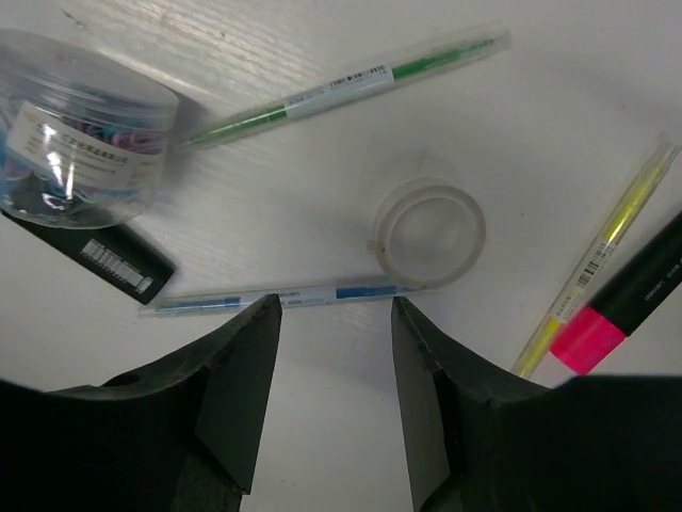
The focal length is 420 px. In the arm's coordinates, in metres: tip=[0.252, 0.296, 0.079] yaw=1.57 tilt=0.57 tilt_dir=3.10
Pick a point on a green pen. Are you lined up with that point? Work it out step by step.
Green pen: pixel (480, 43)
Spot straight below the gripper: (336, 253)
Offset right in the image: about 0.064 m
Offset up in the image: about 0.096 m
Image right, in the arm's axes = (cos(yaw), sin(yaw)) = (cos(1.57), sin(1.57)) = (0.001, 1.000)
Image up, in the arm's axes = (-sin(yaw), cos(yaw)) = (-1.000, 0.001)
Move = offset right * image right + offset up * image up = 0.064 * (0.001, 1.000) + 0.096 * (-1.000, 0.001) = (-0.096, 0.064) m
Target = tip + move = (0.252, 0.296) + (-0.096, 0.064) = (0.156, 0.360) m
Length of the move = sqrt((-0.096)^2 + 0.064^2) = 0.115 m
Lined up (within 0.02 m)? 0.115 >= 0.02, so no
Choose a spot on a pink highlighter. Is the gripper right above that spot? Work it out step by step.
Pink highlighter: pixel (619, 308)
Spot straight below the gripper: (336, 253)
Offset right in the image: about 0.146 m
Offset up in the image: about -0.029 m
Image right, in the arm's axes = (cos(yaw), sin(yaw)) = (cos(1.57), sin(1.57)) = (0.001, 1.000)
Image up, in the arm's axes = (-sin(yaw), cos(yaw)) = (-1.000, 0.001)
Move = offset right * image right + offset up * image up = 0.146 * (0.001, 1.000) + (-0.029) * (-1.000, 0.001) = (0.029, 0.146) m
Target = tip + move = (0.252, 0.296) + (0.029, 0.146) = (0.281, 0.442) m
Length of the move = sqrt(0.029^2 + 0.146^2) = 0.149 m
Lined up (within 0.02 m)? 0.149 >= 0.02, so no
